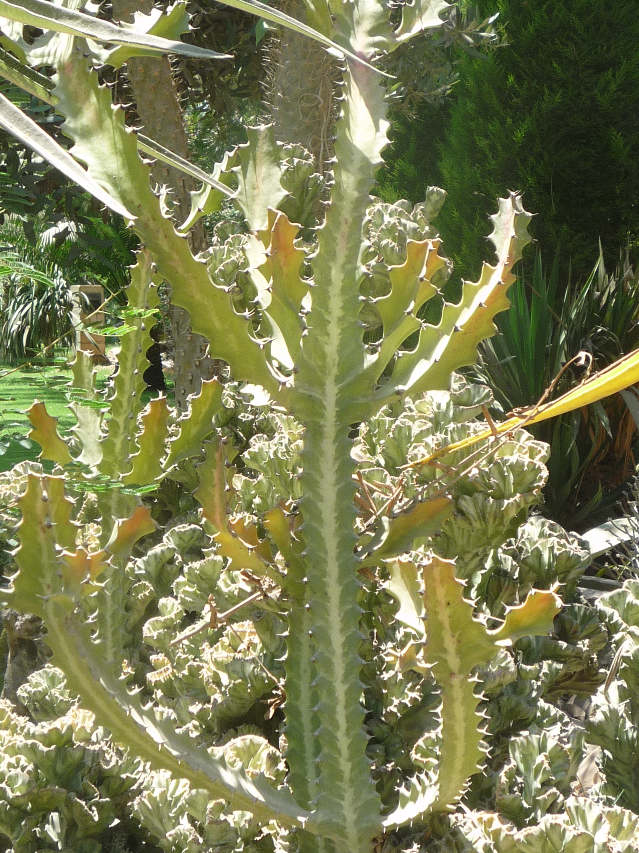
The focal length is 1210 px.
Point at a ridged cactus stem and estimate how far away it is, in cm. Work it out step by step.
Position in the image: (338, 472)
Opposite edges: (338, 848), (350, 72)
Span in the image = sqrt((350 - 338)**2 + (848 - 72)**2) = 776 px
Real span ~ 85.0 cm
Depth = focal length * real span / span in the image = 1210 * 85.0 / 776 = 132.5 cm
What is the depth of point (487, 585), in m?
1.671
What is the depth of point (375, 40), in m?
1.323
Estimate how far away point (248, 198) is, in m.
1.435
